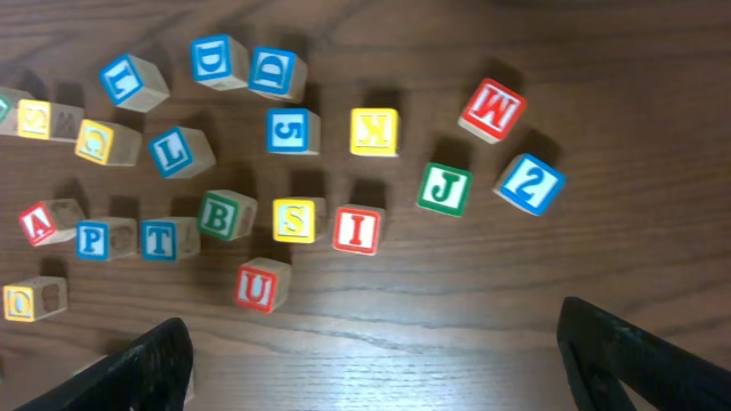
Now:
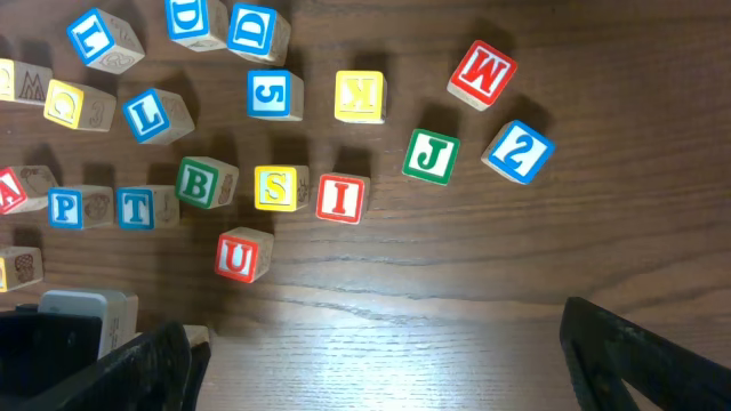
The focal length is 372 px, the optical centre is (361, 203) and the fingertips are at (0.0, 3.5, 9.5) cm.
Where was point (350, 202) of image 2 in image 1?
[366, 234]
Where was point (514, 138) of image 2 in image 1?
[525, 171]
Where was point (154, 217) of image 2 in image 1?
[176, 248]
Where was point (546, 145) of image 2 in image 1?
[556, 177]
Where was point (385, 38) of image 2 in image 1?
[397, 76]
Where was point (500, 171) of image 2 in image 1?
[513, 202]
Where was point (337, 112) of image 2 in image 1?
[353, 147]
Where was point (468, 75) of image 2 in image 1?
[479, 111]
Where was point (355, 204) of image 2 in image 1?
[371, 236]
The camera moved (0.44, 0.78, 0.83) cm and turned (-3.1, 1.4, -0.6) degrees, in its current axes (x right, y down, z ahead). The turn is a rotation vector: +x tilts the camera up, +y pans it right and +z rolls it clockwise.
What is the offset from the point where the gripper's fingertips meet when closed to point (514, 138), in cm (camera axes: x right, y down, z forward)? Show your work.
Same point in image 1: (525, 171)
Lens distortion: small
Without the rotation = (525, 171) rotated by (3.1, -1.4, 0.6) degrees = (516, 153)
Shift in y = 153 - 138 = 15 px
Pixels from centre = 153 - 203 = -50 px
Depth = (focal length * move down - pixels from centre * move ahead) / shift = (372 * 0.78 - (-50) * 0.83) / 15 = (290.16 - (-41.5)) / 15 = 331.66 / 15 = 22.1 cm
Right of the camera = (x - centre x) * depth / focal length = (514 - 361) * 22.1 / 372 = 9.1 cm
Down from the camera = (y - centre y) * depth / focal length = (138 - 203) * 22.1 / 372 = -3.9 cm
Offset = (right, down, depth) - fingertips = (9.1, -3.9, 22.1) - (0.0, 3.5, 9.5) = (9.1, -7.4, 12.6) cm
Is that point where the fingertips would close? no
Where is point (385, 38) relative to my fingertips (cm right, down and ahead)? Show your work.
Same point in image 1: (397, 76)
Lens distortion: small
Without the rotation = (397, 76) rotated by (3.1, -1.4, 0.6) degrees = (390, 54)
Shift in y = 54 - 38 = 16 px
Pixels from centre = 54 - 203 = -149 px
Depth = (focal length * move down - pixels from centre * move ahead) / shift = (372 * 0.78 - (-149) * 0.83) / 16 = (290.16 - (-123.67)) / 16 = 413.83 / 16 = 25.9 cm
Right of the camera = (x - centre x) * depth / focal length = (385 - 361) * 25.9 / 372 = 1.7 cm
Down from the camera = (y - centre y) * depth / focal length = (38 - 203) * 25.9 / 372 = -11.5 cm
Offset = (right, down, depth) - fingertips = (1.7, -11.5, 25.9) - (0.0, 3.5, 9.5) = (1.7, -15.0, 16.4) cm
Is that point where the fingertips would close? no
